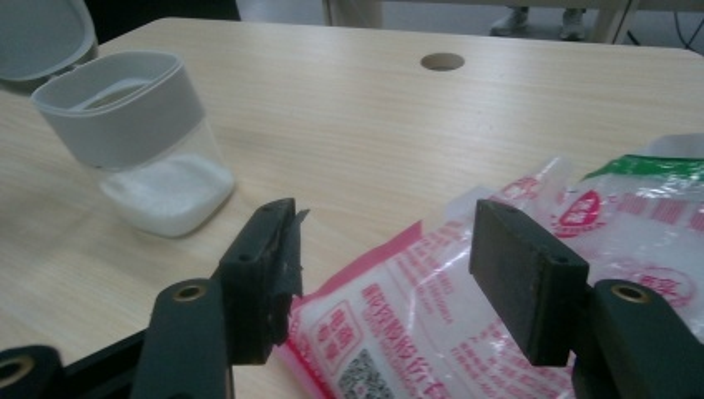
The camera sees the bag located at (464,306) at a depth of 13.7 centimeters.
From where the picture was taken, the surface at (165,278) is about 23.3 centimeters away.
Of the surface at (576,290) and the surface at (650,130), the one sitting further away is the surface at (650,130).
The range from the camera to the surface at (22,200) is 31.0 centimeters.
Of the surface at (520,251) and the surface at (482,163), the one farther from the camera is the surface at (482,163).
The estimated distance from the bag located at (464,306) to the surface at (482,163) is 17.1 centimeters.
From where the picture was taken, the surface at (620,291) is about 6.8 centimeters away.
